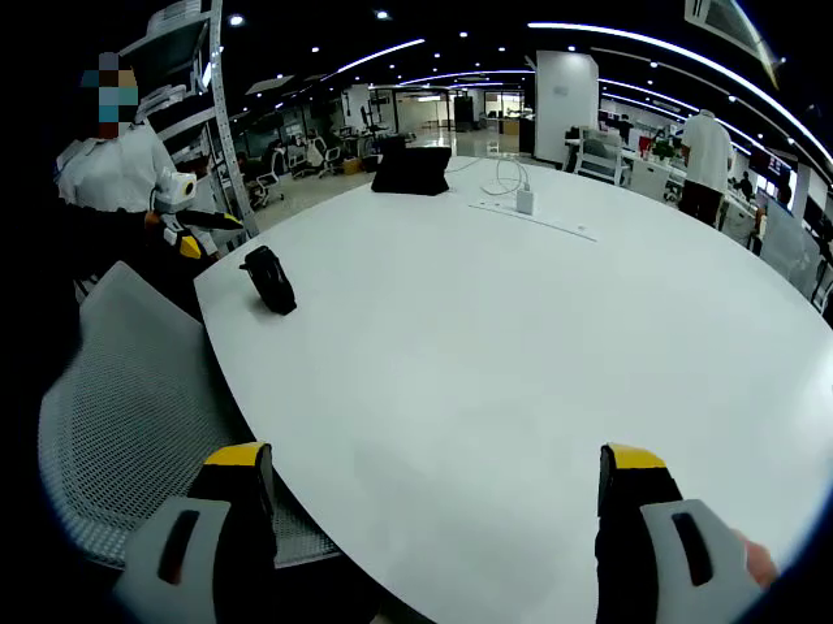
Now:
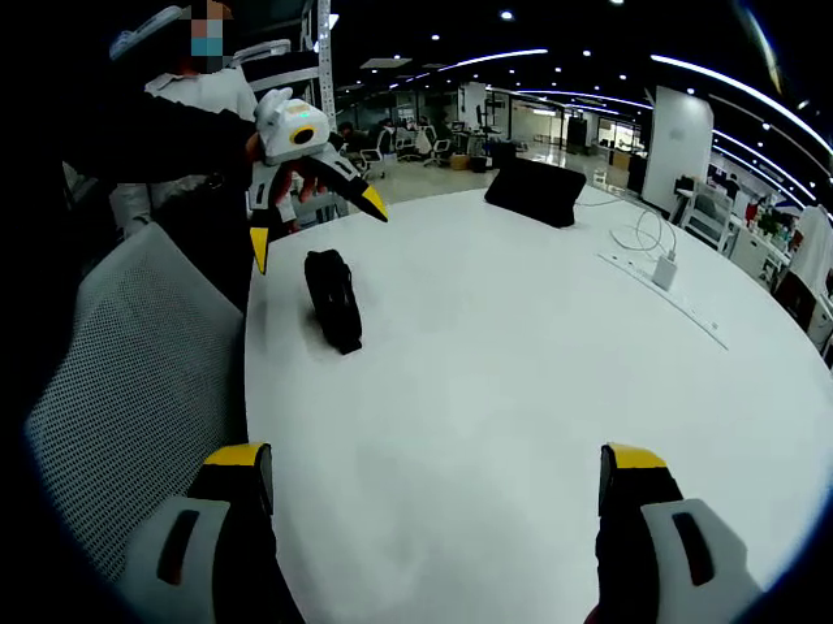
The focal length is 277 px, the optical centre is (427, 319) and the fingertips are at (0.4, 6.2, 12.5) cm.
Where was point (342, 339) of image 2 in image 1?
[281, 306]
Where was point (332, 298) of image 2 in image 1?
[269, 274]
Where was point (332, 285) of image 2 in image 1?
[267, 264]
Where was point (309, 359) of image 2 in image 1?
[261, 328]
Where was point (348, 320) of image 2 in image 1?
[283, 289]
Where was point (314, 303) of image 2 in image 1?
[257, 285]
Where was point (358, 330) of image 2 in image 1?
[293, 296]
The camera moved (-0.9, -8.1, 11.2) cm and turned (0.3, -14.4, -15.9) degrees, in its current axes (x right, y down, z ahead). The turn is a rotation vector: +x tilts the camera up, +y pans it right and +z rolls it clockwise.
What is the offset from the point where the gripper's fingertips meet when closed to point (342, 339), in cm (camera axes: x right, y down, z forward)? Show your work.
Same point in image 1: (281, 306)
Lens distortion: too large to triangulate
Estimated depth ≈ 27.8 cm
Right of the camera ≈ -8.8 cm
Down from the camera ≈ 2.1 cm
From the fingertips = (right, down, depth) - fingertips = (-8.8, 2.1, 27.8) - (0.4, 6.2, 12.5) = (-9.2, -4.1, 15.3) cm
If I closed now, would that point be between the fingertips? no
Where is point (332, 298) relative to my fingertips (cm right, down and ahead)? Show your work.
Same point in image 1: (269, 274)
Lens distortion: too large to triangulate
Estimated depth ≈ 26.3 cm
Right of the camera ≈ -9.4 cm
Down from the camera ≈ -2.1 cm
From the fingertips = (right, down, depth) - fingertips = (-9.4, -2.1, 26.3) - (0.4, 6.2, 12.5) = (-9.8, -8.3, 13.8) cm
If I closed now, would that point be between the fingertips? no
